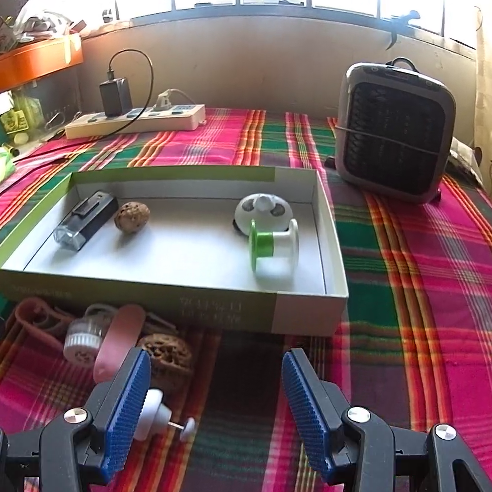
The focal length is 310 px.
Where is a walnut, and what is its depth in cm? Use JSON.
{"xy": [131, 215], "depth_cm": 23.2}
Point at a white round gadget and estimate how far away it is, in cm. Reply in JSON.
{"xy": [263, 208], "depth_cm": 22.9}
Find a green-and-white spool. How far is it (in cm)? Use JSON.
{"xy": [274, 245], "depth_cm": 19.5}
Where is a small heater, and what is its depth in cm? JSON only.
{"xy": [394, 133], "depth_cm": 22.7}
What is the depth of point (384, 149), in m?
0.24
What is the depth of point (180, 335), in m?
0.18
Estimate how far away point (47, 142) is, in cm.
51.0
